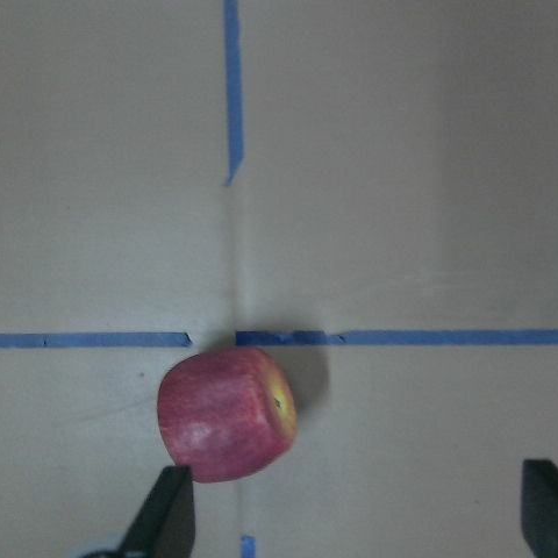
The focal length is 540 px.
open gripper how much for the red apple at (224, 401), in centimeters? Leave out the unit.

7.7

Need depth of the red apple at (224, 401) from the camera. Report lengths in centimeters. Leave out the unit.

30.3

